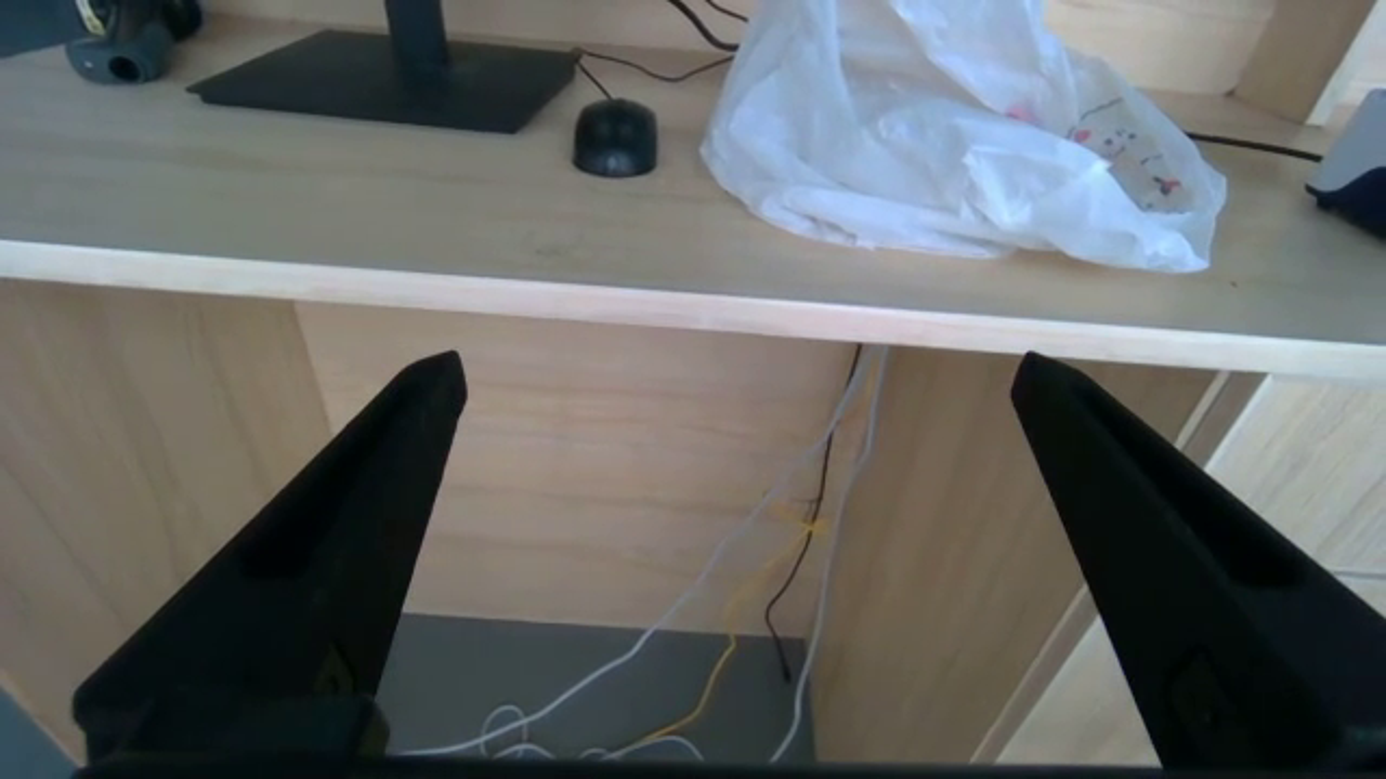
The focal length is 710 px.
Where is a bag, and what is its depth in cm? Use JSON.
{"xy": [921, 130], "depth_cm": 31.2}
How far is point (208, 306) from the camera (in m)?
0.700
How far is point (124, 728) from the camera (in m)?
0.062
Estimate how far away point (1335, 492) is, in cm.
37.1
